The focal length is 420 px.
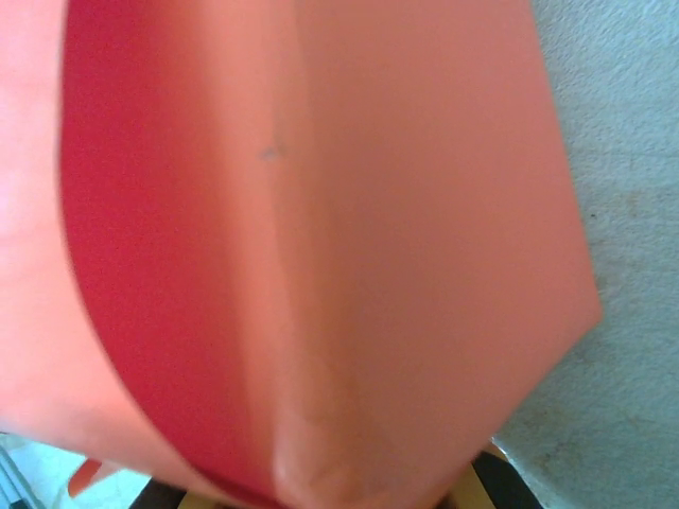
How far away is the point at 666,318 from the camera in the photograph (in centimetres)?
7.1

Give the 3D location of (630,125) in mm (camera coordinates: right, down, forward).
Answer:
(51, -22, 72)

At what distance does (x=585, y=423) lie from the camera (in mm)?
80

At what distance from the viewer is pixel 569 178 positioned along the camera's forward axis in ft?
0.26

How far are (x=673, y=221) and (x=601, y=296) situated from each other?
0.02m

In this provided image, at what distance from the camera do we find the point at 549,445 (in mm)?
85

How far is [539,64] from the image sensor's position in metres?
0.08

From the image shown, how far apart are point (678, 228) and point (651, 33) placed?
1.30 inches

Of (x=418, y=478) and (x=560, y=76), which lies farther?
(x=560, y=76)

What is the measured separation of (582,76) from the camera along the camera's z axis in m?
0.08

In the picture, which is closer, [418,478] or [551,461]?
[418,478]

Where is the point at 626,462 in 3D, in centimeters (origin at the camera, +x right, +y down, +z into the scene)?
(5.3, 3.9, 7.6)

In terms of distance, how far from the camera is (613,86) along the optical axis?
7.4cm

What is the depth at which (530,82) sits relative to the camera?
0.08 m

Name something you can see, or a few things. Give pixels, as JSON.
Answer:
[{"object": "paper", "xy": [424, 212]}]
